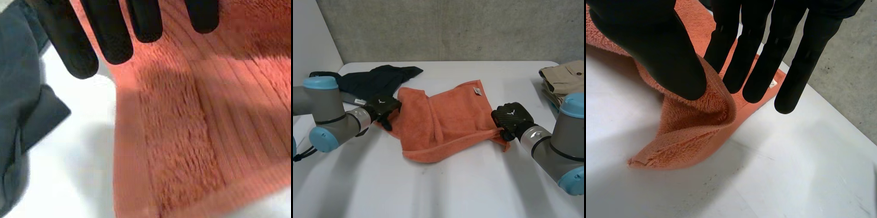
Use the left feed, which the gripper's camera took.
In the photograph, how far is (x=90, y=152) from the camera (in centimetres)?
17.7

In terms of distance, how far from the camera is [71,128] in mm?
202

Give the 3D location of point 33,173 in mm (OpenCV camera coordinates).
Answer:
(-58, 34, 186)

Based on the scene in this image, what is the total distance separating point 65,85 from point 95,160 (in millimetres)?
96

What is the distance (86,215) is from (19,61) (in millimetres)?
153

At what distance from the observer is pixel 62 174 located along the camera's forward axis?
175 millimetres

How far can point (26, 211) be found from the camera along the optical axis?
166mm

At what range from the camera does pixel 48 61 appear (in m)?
0.303

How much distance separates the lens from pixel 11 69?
0.249 metres

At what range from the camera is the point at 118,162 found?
158mm

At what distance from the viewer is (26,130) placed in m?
0.209

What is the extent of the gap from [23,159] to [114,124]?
58 millimetres

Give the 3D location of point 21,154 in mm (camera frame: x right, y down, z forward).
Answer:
(-70, 26, 204)

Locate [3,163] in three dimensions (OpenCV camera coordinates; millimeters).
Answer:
(-66, 26, 168)

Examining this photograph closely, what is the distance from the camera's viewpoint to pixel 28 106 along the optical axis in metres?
0.214
